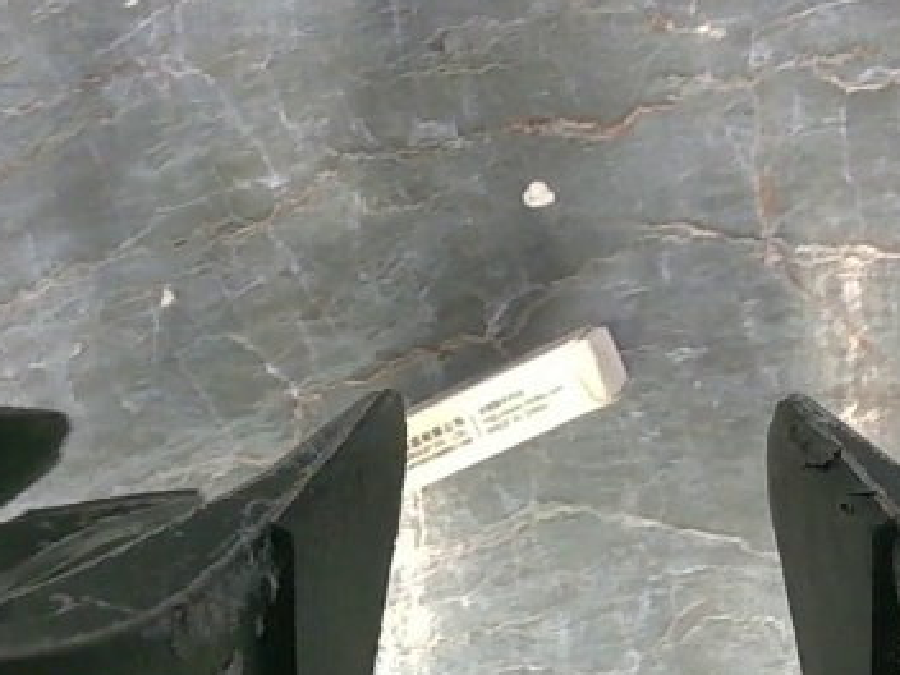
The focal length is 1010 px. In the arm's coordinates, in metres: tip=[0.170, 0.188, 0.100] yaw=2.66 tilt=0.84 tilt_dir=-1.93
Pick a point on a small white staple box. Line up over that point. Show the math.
Small white staple box: pixel (568, 377)
Spot straight below the gripper: (636, 354)
Error right in the image ≈ -0.012 m
Error up in the image ≈ -0.002 m
Image right, in the arm's axes = (cos(yaw), sin(yaw)) = (cos(2.66), sin(2.66)) = (-0.886, 0.463)
Image up, in the arm's axes = (-sin(yaw), cos(yaw)) = (-0.463, -0.886)
Move = error right × image right + error up × image up = -0.012 × (-0.886, 0.463) + (-0.002) × (-0.463, -0.886) = (0.012, -0.004) m
Goal = tip + move = (0.170, 0.188) + (0.012, -0.004) = (0.182, 0.184) m
Distance to move = √(0.012² + (-0.004)²) = 0.013 m
Lined up before the move (within 0.02 m)? 0.013 < 0.02, so yes
